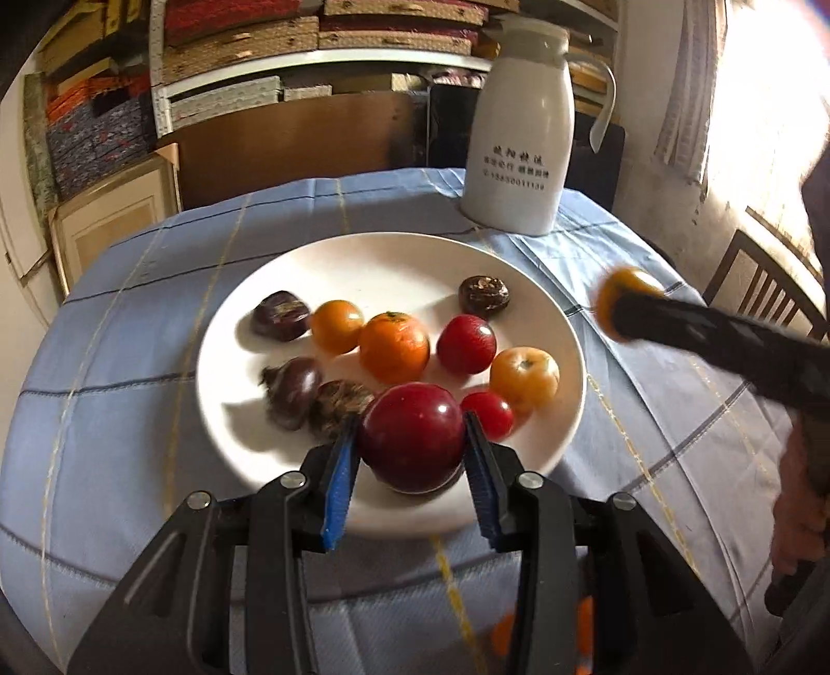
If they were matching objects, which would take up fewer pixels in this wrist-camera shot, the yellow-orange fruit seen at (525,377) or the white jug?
the white jug
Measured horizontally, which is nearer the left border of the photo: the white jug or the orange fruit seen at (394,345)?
the orange fruit
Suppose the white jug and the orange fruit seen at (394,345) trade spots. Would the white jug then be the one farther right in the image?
no
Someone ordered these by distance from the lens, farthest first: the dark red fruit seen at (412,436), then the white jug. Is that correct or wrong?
wrong
